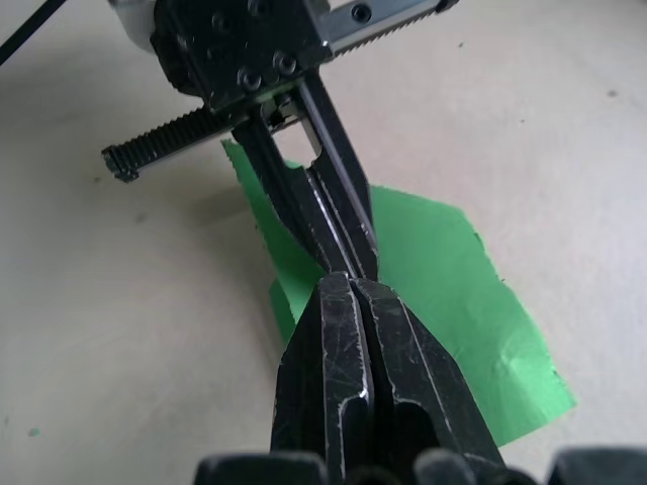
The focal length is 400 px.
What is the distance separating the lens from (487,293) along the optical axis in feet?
0.465

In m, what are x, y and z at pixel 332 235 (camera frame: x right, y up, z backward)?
(0.002, 0.001, -0.125)

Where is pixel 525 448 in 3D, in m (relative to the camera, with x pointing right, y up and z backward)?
(0.062, -0.065, -0.122)

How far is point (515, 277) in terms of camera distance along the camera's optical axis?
148 mm

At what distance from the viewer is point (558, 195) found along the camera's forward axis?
164 millimetres

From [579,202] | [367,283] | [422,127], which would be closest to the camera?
[367,283]

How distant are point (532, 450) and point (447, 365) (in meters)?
0.082

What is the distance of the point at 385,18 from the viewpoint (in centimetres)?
11.1

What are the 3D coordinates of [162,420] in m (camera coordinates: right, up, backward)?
(-0.056, -0.063, -0.137)

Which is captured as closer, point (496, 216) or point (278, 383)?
point (278, 383)

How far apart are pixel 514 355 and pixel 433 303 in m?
0.031

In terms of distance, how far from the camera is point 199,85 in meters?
0.109

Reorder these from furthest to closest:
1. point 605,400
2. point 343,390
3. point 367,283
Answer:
1. point 605,400
2. point 367,283
3. point 343,390

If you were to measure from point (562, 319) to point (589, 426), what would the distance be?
0.114ft

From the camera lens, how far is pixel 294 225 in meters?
0.128

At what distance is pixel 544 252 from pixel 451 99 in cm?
8.6

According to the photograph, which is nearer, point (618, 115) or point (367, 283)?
point (367, 283)

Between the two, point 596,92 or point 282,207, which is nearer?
point 282,207

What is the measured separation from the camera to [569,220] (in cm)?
15.8

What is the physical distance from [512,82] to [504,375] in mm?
142

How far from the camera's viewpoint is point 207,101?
110 mm

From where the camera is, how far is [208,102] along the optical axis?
11.0 centimetres
